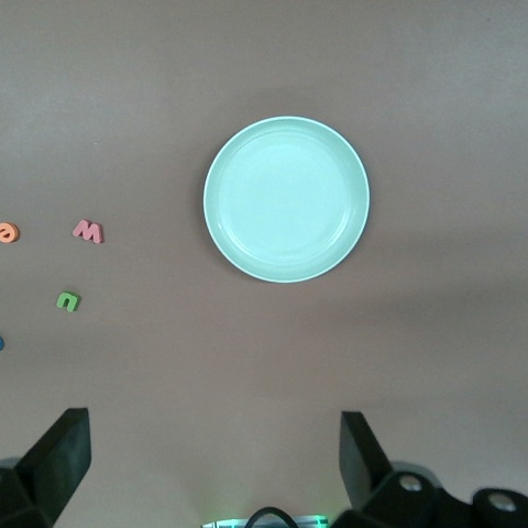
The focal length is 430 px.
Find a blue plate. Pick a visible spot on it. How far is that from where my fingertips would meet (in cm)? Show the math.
Where the fingertips would meet: pixel (218, 420), depth ≈ 16.4 cm
Blue plate: pixel (286, 186), depth ≈ 52.7 cm
Forward = object depth − fingertip depth = 52.7 − 16.4 = 36.3 cm
Right of the fingertips ≈ 6.0 cm
Down from the fingertips ≈ -15.8 cm
Straight-line distance = √(forward² + right² + down²) = √(36.3² + 6.0² + (-15.8)²) = 40.0 cm
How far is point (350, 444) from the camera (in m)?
0.132
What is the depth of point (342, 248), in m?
0.532
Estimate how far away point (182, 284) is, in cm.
56.4
